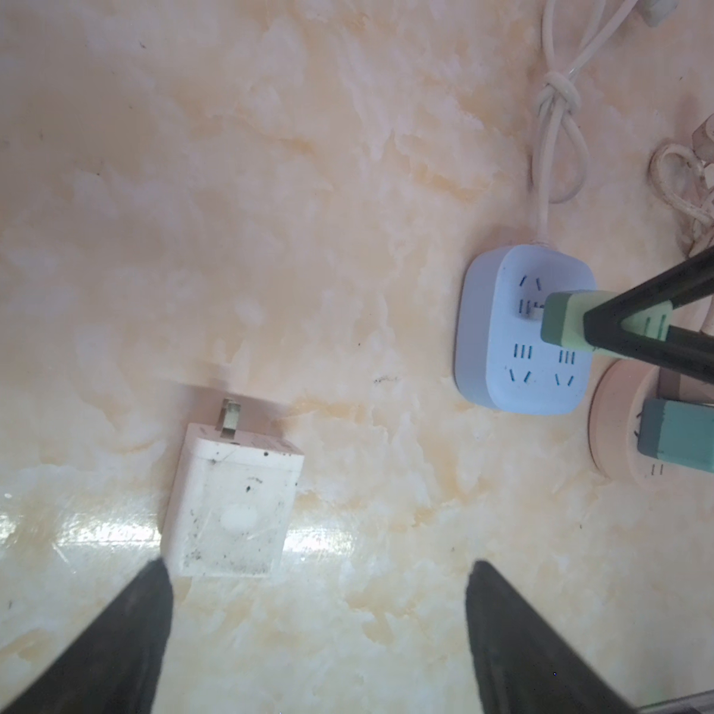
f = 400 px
Does the white adapter miss out on being the more distant of it and the teal plug from the lens? Answer: yes
In a re-render with exponential distance fog, which would show weaker contrast, the white adapter or the teal plug? Answer: the teal plug
To line the round pink socket up vertically with the white adapter in the picture, must the round pink socket slide to the left? Answer: yes
If the robot finishes with the white adapter and moves on to the teal plug, is its sideways motion in the image to the left or right? Answer: right
Was the camera aimed too far left to have the round pink socket centred? Answer: yes
